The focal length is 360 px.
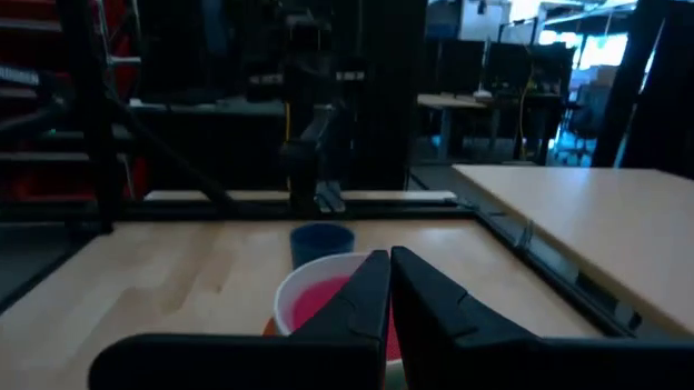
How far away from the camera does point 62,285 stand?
0.452 metres

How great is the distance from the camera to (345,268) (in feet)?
0.805

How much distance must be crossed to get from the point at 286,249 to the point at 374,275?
46.9 cm

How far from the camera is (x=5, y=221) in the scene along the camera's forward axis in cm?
59.8

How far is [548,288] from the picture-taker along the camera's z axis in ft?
1.507

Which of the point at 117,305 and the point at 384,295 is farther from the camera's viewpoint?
the point at 117,305

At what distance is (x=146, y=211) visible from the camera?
623 millimetres

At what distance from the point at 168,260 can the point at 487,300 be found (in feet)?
1.404

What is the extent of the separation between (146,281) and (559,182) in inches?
30.93

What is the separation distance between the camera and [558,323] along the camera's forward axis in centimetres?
39.8

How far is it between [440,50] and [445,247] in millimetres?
2782

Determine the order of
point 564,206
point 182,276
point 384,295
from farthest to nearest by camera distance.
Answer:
point 564,206 → point 182,276 → point 384,295

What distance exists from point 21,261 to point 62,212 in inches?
5.16

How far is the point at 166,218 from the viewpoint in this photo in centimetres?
61.8

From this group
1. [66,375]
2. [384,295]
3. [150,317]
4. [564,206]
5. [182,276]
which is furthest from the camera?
[564,206]

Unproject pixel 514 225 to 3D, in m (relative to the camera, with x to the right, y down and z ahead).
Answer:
(0.289, 0.052, 0.616)

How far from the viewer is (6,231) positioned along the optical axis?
576 mm

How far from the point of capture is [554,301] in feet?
1.428

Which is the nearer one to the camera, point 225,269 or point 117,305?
point 117,305

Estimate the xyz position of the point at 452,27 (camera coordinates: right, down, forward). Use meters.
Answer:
(1.038, -1.656, 3.549)

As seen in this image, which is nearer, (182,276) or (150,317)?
(150,317)

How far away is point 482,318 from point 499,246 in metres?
0.548

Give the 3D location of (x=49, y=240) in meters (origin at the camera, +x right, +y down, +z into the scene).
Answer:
(-0.452, 0.069, 0.551)
